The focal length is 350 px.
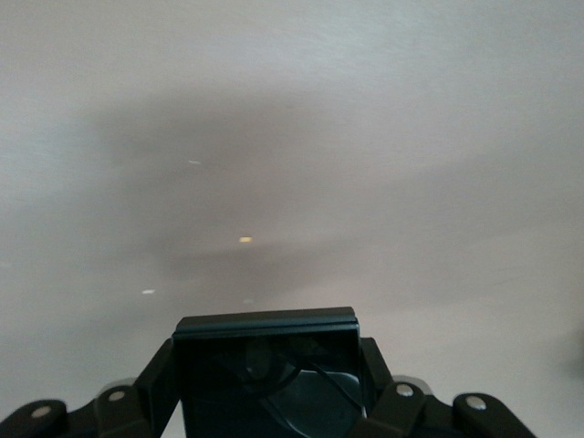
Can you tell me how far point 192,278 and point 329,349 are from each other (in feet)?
0.497

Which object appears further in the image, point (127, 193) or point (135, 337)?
point (135, 337)

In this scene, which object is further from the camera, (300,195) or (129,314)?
(129,314)

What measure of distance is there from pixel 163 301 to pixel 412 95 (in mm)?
224

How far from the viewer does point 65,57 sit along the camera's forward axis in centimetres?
20.4

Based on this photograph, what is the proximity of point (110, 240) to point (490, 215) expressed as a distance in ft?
0.874

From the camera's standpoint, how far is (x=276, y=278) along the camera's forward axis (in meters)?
0.259

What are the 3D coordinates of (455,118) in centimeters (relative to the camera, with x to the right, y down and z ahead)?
(10.3, -6.5, 22.3)

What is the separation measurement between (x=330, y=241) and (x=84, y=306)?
0.189 m

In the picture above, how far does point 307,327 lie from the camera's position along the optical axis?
0.438 feet

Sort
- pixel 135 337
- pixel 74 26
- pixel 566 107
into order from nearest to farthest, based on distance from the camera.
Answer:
pixel 74 26, pixel 566 107, pixel 135 337

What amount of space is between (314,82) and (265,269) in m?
0.131

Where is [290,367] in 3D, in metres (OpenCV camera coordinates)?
(-0.001, 0.056, 0.134)

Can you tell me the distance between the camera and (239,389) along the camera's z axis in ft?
0.444

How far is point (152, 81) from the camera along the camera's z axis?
0.211m

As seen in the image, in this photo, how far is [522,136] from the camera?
0.229m

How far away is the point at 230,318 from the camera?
0.461 ft

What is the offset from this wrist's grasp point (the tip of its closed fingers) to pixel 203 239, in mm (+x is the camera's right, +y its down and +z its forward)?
(-53, -46, 83)

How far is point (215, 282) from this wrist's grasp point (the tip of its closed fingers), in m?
0.106

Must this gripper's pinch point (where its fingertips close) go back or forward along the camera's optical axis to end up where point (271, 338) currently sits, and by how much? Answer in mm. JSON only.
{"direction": "back", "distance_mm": 30}

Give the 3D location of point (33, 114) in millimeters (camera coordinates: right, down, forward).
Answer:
(-160, -65, 214)

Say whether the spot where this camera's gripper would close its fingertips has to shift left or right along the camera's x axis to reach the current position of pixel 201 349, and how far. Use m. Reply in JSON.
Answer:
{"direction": "left", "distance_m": 0.025}

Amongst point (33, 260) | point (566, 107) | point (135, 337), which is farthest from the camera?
point (135, 337)

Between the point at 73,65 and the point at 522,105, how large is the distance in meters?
0.276

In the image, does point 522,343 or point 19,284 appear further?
point 522,343

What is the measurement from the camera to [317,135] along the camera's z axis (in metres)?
0.224

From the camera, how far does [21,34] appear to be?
20.0 centimetres
